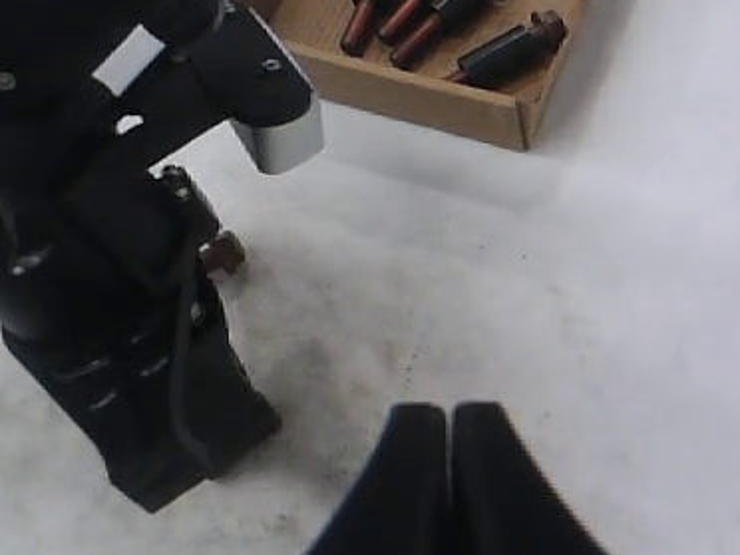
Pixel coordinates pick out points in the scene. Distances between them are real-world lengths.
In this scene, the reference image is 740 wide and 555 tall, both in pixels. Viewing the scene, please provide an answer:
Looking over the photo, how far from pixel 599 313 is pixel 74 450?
21.7cm

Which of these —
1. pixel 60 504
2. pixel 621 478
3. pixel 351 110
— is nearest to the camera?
pixel 621 478

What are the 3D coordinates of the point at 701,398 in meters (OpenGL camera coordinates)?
(0.125, -0.046, -0.364)

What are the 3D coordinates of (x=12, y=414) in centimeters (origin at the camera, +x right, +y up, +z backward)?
(-14.6, -5.5, -42.1)

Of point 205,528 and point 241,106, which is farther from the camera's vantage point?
point 205,528

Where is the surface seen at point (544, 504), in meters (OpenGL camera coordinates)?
(0.016, -0.021, -0.092)

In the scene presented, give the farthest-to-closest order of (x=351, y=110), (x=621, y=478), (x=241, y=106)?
(x=351, y=110) > (x=621, y=478) > (x=241, y=106)

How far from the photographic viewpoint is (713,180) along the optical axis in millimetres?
399

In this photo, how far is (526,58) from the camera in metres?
0.429

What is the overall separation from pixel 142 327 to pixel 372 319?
132mm

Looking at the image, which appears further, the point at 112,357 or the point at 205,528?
the point at 205,528

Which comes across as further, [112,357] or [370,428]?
[370,428]

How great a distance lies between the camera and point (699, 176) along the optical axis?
1.315 ft

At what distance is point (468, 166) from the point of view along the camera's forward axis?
0.426m

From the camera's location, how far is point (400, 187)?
1.406 ft

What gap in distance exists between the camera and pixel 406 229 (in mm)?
419

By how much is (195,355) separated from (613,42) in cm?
24.2

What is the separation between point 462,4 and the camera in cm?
44.7

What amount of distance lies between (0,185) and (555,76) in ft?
0.809

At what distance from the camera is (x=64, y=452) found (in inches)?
16.13

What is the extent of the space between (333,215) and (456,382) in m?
0.095

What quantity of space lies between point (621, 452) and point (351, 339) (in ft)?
0.381

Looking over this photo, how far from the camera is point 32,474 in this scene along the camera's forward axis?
40.8 centimetres
